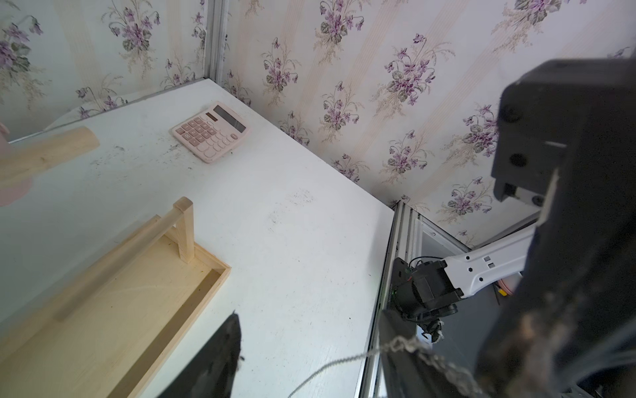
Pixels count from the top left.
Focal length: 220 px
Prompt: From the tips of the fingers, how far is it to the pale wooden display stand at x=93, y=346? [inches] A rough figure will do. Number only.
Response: 14

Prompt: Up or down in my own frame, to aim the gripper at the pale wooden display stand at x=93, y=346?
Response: down

